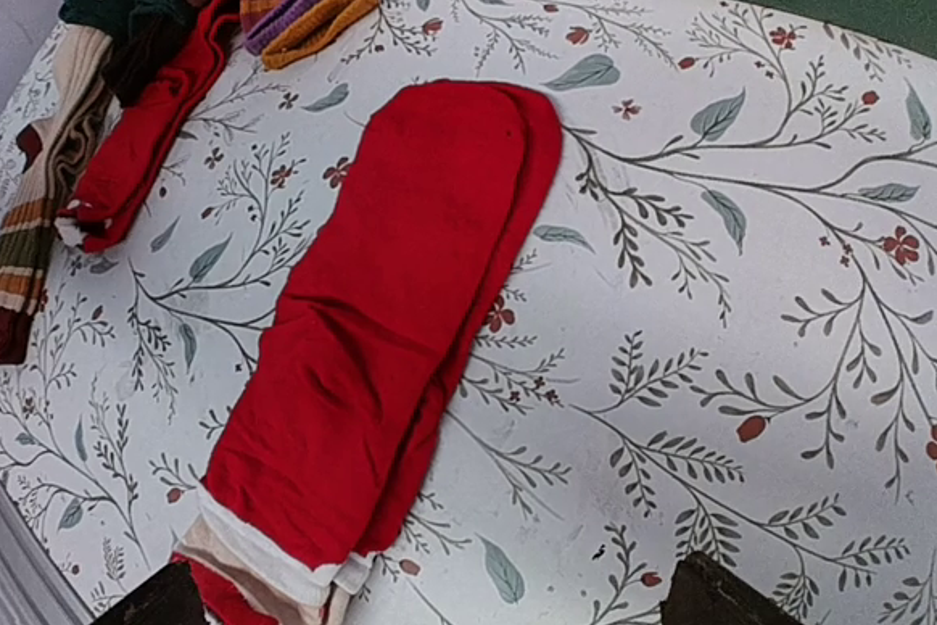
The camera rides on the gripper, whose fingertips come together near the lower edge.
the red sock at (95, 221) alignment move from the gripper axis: 20.6 cm left, 1.5 cm up
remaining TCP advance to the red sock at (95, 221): 22.8 cm
